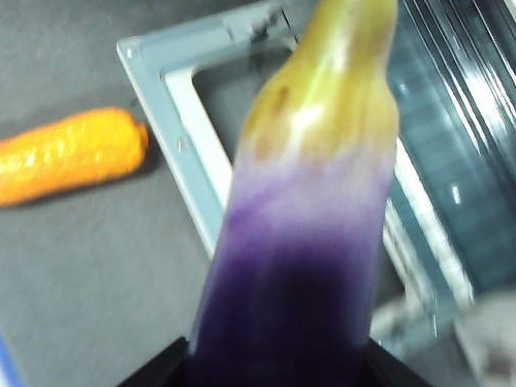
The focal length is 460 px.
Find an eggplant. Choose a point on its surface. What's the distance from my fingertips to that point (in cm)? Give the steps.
Where the fingertips would meet: pixel (273, 350), depth ≈ 12.3 cm
Eggplant: pixel (280, 337), depth ≈ 9.3 cm
Ahead = object depth - fingertip depth = 9.3 - 12.3 = -3.0 cm
Right of the fingertips ≈ 0.1 cm
Down from the fingertips ≈ -1.0 cm
Distance = sqrt(ahead^2 + right^2 + down^2) = sqrt((-3.0)^2 + 0.1^2 + (-1.0)^2) = 3.2 cm
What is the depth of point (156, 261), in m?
0.357
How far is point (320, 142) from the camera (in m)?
0.099
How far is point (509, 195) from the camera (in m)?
0.400
